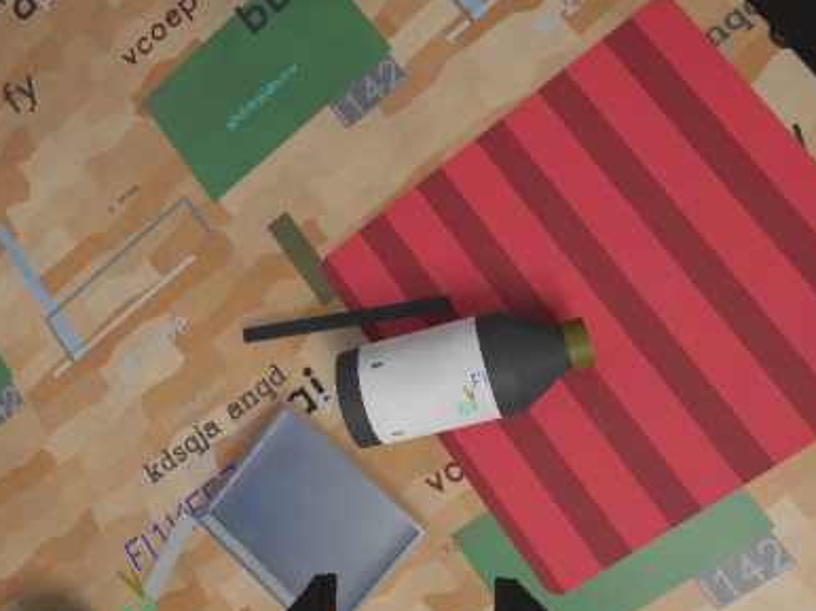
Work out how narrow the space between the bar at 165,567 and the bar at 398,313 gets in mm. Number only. 133
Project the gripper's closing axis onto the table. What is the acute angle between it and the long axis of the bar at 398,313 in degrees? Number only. 11
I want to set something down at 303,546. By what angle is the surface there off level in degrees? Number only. 0
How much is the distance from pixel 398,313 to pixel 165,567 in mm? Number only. 256
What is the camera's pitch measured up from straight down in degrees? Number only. 10
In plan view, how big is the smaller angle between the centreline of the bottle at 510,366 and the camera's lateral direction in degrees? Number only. 15
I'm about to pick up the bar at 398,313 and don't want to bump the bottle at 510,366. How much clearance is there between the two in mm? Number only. 15
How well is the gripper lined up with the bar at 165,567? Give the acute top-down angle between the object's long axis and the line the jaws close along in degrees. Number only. 64
